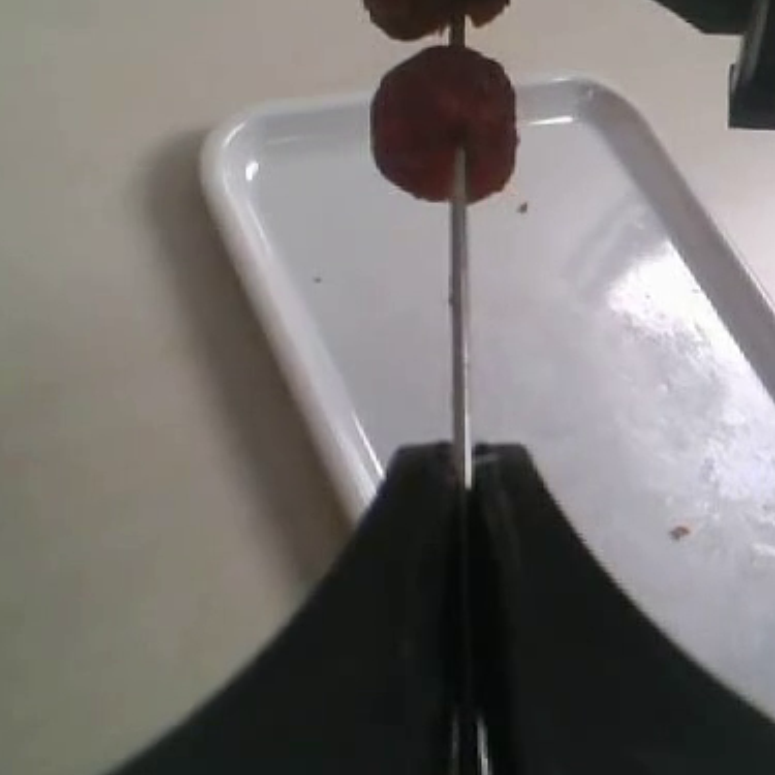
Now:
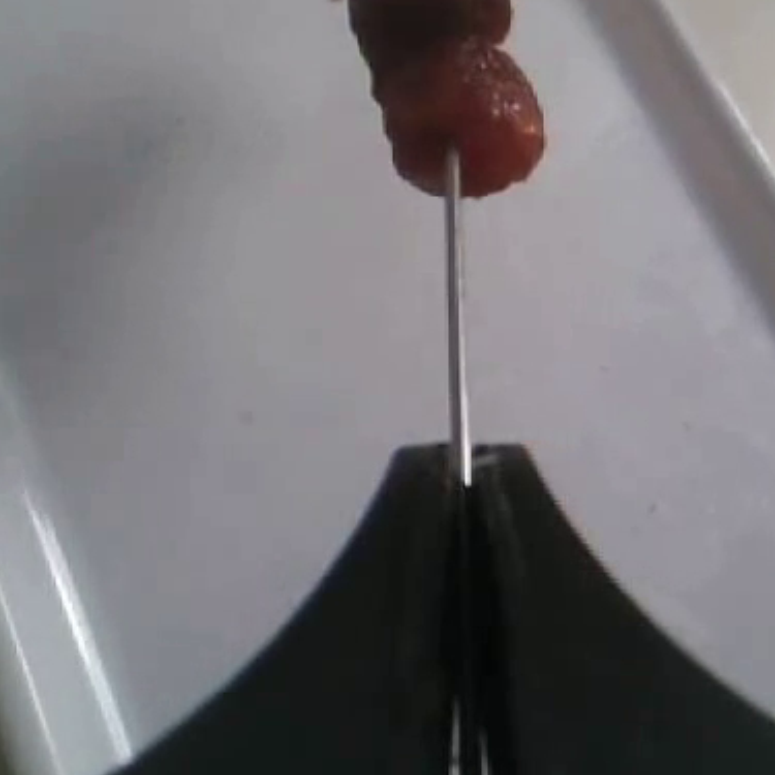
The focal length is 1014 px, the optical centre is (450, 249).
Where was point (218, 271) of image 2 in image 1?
[476, 384]
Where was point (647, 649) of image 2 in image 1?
on the gripper
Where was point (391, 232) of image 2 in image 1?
[571, 367]
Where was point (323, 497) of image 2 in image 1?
hidden
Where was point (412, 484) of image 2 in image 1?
on the gripper
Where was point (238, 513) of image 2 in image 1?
hidden
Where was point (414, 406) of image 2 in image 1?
[600, 481]
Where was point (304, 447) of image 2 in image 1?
hidden
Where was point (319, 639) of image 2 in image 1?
on the gripper
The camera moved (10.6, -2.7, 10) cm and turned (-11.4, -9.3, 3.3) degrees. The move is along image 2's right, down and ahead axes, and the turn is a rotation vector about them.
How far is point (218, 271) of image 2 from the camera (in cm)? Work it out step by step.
Same point in image 1: (476, 384)
Lens distortion: small
With the camera's turn undone = (476, 384) rotated by (11.4, 9.3, -3.3) degrees = (645, 175)
Disparity in x = 645 − 218 = 427 px
Pixels from centre = 645 − 450 = 195 px
Depth = (focal length × move right − pixels from centre × move ahead) ÷ disparity = (1014 × 10.6 − 195 × 10) ÷ 427 = (10748.4 − 1950) ÷ 427 = 8798.4 ÷ 427 = 20.6 cm
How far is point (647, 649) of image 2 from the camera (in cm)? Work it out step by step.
Same point in image 1: it moves with the camera, so can't triangulate
Estimated depth ≈ 7.5 cm
